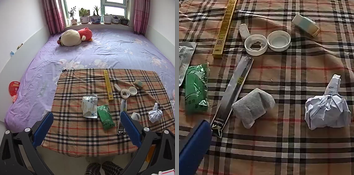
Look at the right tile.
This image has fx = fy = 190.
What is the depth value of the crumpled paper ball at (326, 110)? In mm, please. 230 millimeters
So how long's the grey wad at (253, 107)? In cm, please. 5.4 centimeters
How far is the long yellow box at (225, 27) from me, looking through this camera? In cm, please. 34.2 centimeters
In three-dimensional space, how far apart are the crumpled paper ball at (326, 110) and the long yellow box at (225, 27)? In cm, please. 24.0 centimeters
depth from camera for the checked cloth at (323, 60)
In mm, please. 315 millimeters
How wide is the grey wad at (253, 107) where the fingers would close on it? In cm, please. 3.6 centimeters
